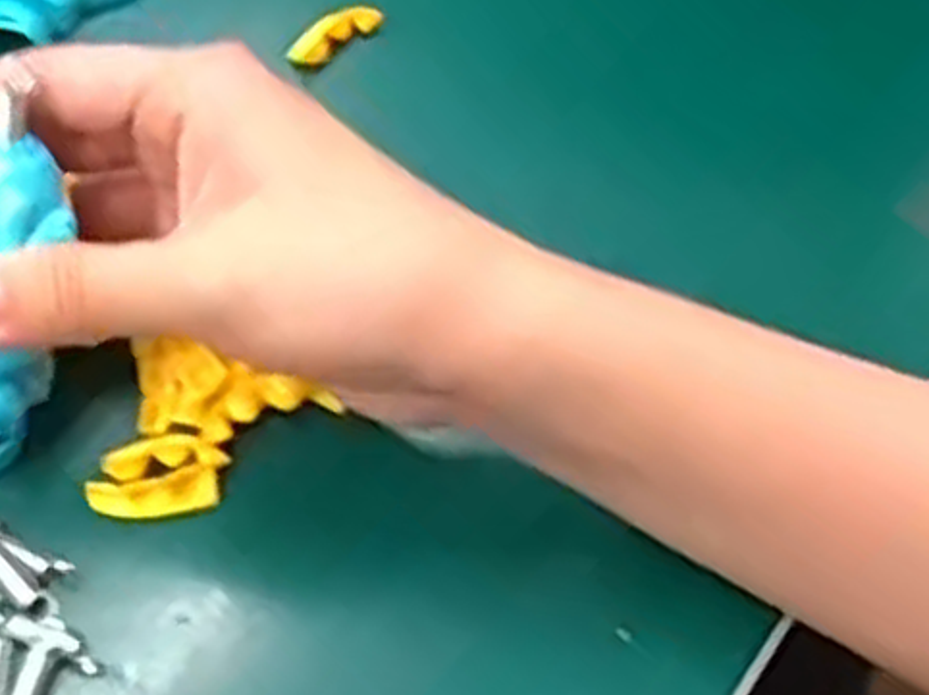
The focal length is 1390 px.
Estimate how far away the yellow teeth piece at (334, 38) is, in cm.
40.3
